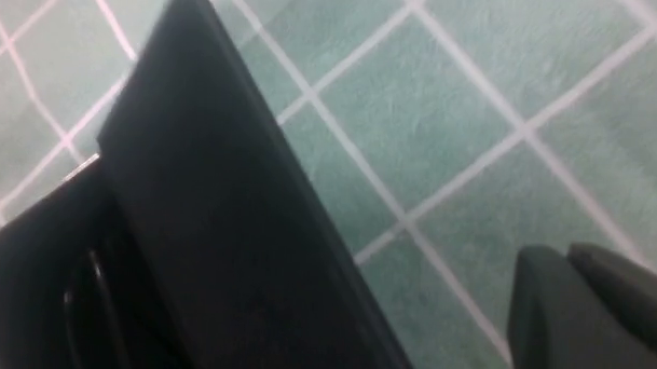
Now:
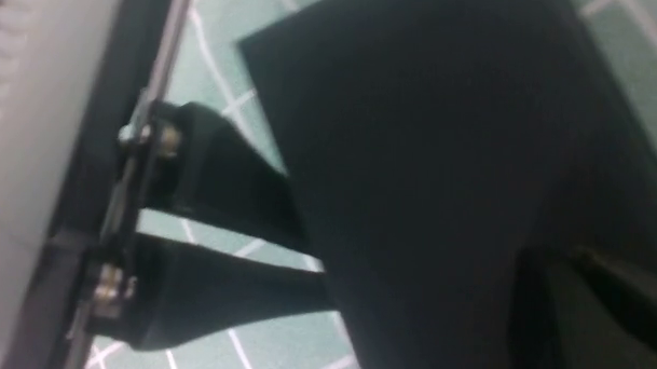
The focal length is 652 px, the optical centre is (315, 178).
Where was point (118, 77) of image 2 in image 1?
out of view
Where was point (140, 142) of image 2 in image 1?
out of view
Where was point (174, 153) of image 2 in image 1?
out of view
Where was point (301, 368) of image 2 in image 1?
out of view
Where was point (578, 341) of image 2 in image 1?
on the gripper
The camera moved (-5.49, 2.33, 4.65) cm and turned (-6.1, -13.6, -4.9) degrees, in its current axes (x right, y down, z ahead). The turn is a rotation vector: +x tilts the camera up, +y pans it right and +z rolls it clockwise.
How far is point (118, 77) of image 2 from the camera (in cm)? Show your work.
Same point in image 1: out of view, so can't triangulate
Estimated depth: about 13.0 cm
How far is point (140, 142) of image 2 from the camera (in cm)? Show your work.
Same point in image 1: out of view, so can't triangulate
Estimated depth: about 14.2 cm
